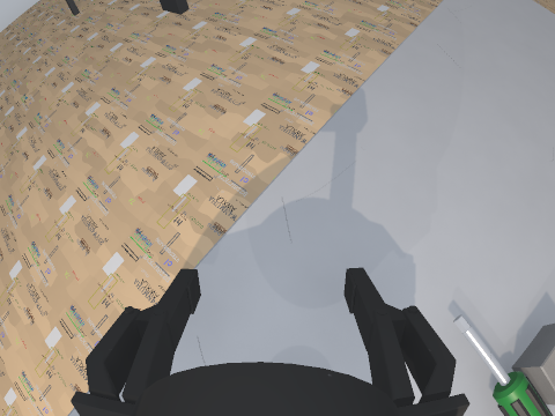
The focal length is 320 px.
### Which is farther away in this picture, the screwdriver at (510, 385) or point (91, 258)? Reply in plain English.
Comparing the screwdriver at (510, 385) with point (91, 258), the object at greater depth is point (91, 258).

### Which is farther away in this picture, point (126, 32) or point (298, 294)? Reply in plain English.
Comparing point (126, 32) with point (298, 294), the object at greater depth is point (126, 32).

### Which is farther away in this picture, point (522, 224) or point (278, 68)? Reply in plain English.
Comparing point (522, 224) with point (278, 68), the object at greater depth is point (278, 68).

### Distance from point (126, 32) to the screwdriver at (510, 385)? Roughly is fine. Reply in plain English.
Point (126, 32) lies at a distance from the screwdriver at (510, 385) of about 220 cm.

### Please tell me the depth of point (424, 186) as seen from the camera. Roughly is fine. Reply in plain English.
Point (424, 186) sits 22 cm from the camera.

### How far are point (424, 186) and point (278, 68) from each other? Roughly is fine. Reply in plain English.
Point (424, 186) and point (278, 68) sit about 125 cm from each other.

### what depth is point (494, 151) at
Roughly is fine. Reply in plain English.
Point (494, 151) is at a depth of 22 cm.

